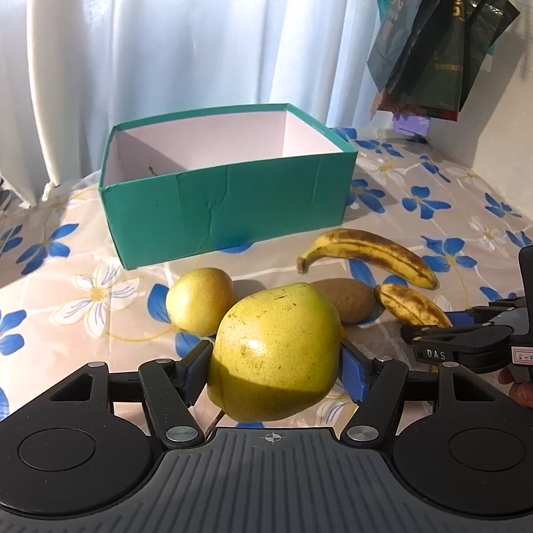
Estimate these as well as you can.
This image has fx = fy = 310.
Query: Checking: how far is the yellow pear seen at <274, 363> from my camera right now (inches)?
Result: 4.4 in
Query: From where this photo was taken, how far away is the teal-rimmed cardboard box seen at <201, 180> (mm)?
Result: 282 mm
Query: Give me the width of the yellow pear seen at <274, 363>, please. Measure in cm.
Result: 5.2 cm
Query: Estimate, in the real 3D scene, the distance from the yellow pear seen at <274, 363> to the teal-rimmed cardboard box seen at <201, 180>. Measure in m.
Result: 0.220 m
